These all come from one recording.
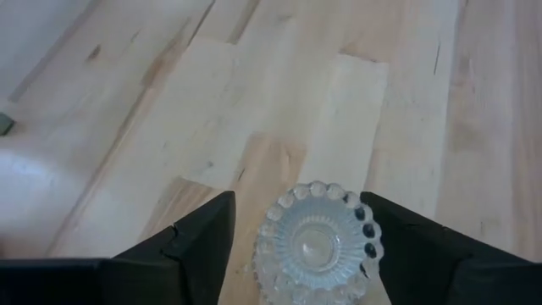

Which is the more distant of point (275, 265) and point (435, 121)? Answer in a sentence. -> Point (435, 121) lies farther out.
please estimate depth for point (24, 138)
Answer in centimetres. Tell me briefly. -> Roughly 21.4 centimeters.
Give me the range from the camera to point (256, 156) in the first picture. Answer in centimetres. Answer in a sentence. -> Its depth is about 21.0 centimeters.
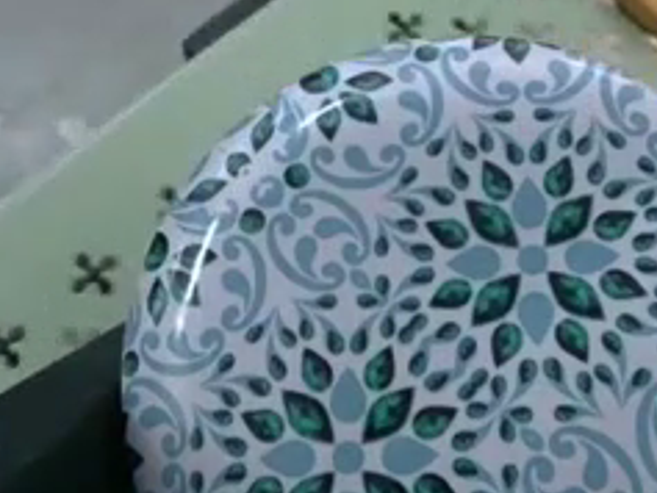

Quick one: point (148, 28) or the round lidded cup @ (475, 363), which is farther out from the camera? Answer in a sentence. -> My answer is point (148, 28).
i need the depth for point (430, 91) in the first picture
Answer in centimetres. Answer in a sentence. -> I'd say 23.4 centimeters.
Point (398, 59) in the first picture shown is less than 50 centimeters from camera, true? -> yep
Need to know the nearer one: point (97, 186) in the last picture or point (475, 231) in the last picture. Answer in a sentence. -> Point (475, 231) in the last picture is closer to the camera.
